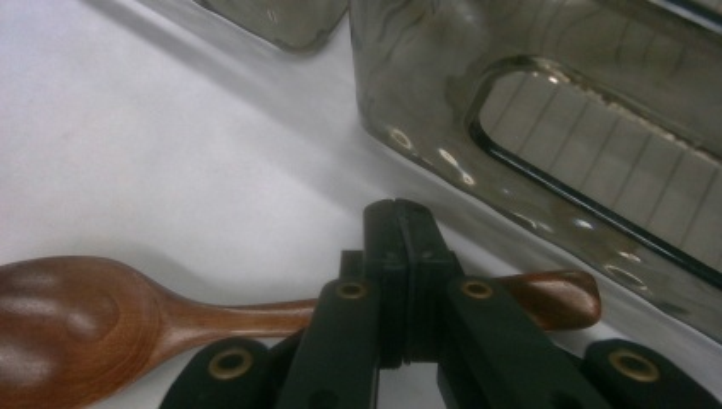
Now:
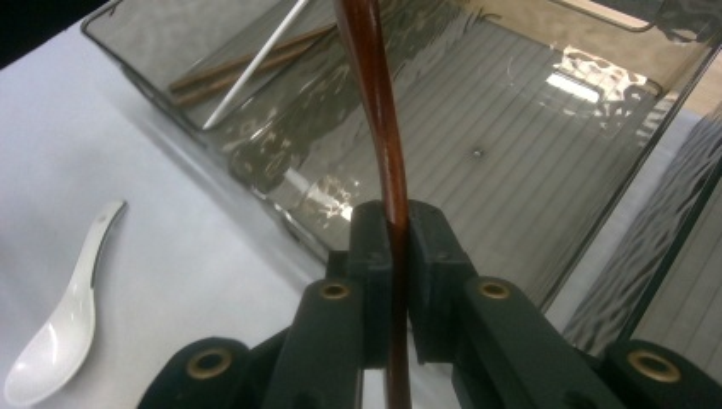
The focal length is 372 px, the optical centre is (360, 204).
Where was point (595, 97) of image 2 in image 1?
out of view
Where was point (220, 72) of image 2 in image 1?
out of view
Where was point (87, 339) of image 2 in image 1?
out of view
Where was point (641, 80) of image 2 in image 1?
out of view
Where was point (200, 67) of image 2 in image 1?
out of view
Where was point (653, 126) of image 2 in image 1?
out of view
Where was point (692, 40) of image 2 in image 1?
out of view
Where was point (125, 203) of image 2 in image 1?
out of view
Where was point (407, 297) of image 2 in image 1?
on the gripper
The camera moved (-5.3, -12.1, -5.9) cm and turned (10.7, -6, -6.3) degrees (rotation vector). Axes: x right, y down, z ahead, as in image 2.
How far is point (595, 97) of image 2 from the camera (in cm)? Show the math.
Same point in image 1: out of view, so can't triangulate
Estimated depth ≈ 26.9 cm
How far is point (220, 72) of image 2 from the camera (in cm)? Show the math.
Same point in image 1: out of view, so can't triangulate
Estimated depth ≈ 31.5 cm
